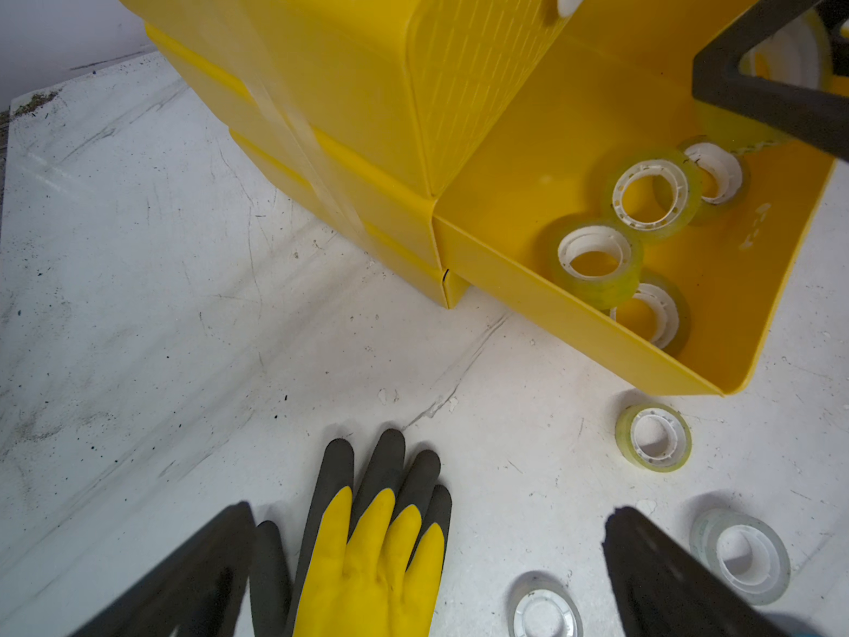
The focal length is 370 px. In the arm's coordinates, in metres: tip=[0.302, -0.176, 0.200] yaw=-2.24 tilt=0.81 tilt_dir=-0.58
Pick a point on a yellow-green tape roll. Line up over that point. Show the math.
Yellow-green tape roll: pixel (661, 454)
Going straight down, the gripper lands at: (458, 480)
Error right in the image ≈ 0.141 m
Error up in the image ≈ 0.016 m
Image right, in the arm's axes = (cos(yaw), sin(yaw)) = (cos(-2.24), sin(-2.24)) = (-0.620, -0.784)
Image up, in the arm's axes = (-sin(yaw), cos(yaw)) = (0.784, -0.620)
Move = error right × image right + error up × image up = 0.141 × (-0.620, -0.784) + 0.016 × (0.784, -0.620) = (-0.075, -0.120) m
Goal = tip + move = (0.302, -0.176) + (-0.075, -0.120) = (0.227, -0.296) m
Distance to move = √((-0.075)² + (-0.120)²) = 0.142 m
Lined up to begin with (within 0.02 m)? 0.142 ≥ 0.02, so no
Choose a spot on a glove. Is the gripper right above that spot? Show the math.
Glove: pixel (358, 601)
Going straight down, the gripper lands at: (458, 480)
Error right in the image ≈ -0.064 m
Error up in the image ≈ -0.066 m
Image right, in the arm's axes = (cos(yaw), sin(yaw)) = (cos(-2.24), sin(-2.24)) = (-0.620, -0.784)
Image up, in the arm's axes = (-sin(yaw), cos(yaw)) = (0.784, -0.620)
Move = error right × image right + error up × image up = -0.064 × (-0.620, -0.784) + (-0.066) × (0.784, -0.620) = (-0.012, 0.091) m
Goal = tip + move = (0.302, -0.176) + (-0.012, 0.091) = (0.290, -0.085) m
Distance to move = √((-0.012)² + 0.091²) = 0.092 m
Lined up (within 0.02 m)? 0.092 ≥ 0.02, so no
